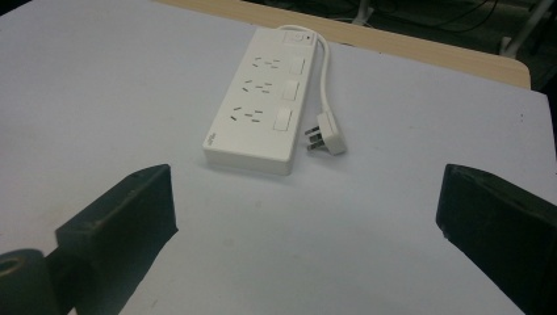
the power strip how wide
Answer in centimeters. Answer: 8.6 cm
